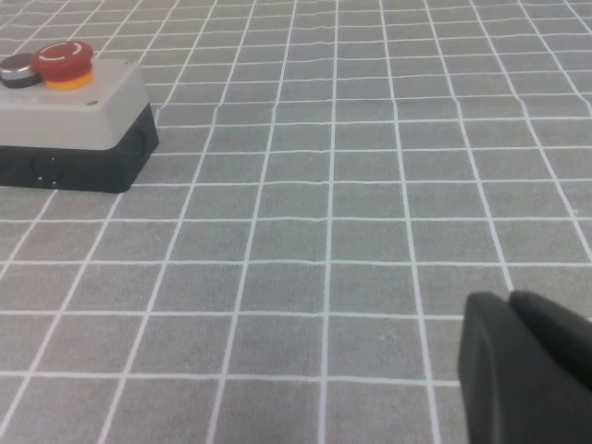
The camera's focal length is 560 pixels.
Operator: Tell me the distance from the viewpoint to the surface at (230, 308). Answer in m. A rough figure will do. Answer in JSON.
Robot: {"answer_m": 0.30}
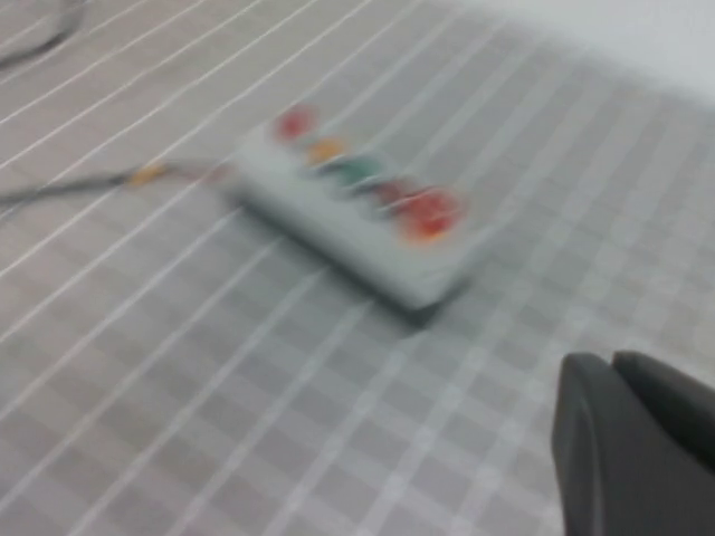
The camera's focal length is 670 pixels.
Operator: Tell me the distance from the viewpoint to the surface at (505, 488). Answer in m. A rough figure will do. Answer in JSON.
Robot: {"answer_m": 0.44}
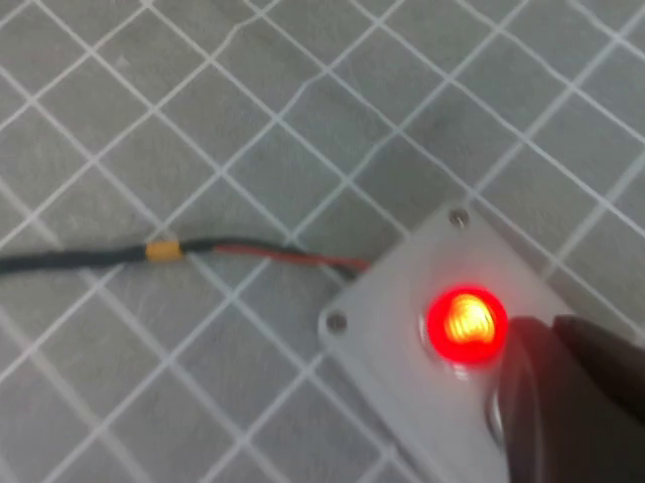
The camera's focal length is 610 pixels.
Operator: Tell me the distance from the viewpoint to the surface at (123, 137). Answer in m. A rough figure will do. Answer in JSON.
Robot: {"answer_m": 0.32}
